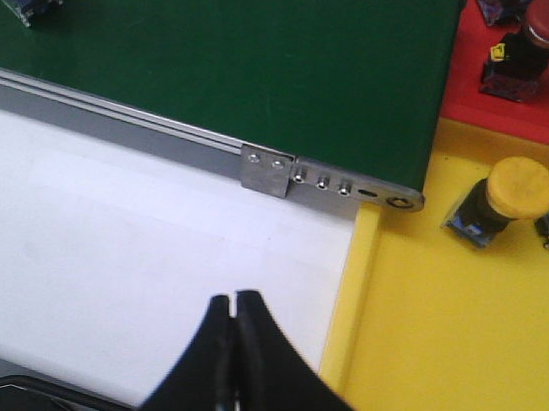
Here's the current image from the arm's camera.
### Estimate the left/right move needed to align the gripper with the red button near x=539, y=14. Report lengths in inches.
right by 7.7

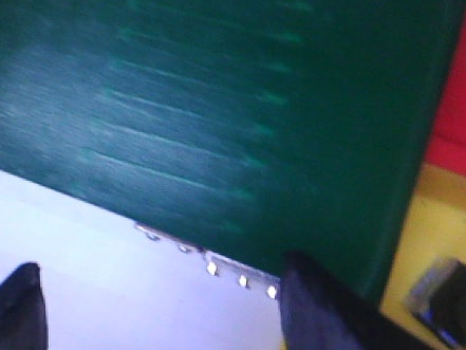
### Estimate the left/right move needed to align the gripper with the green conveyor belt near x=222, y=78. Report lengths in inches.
right by 1.0

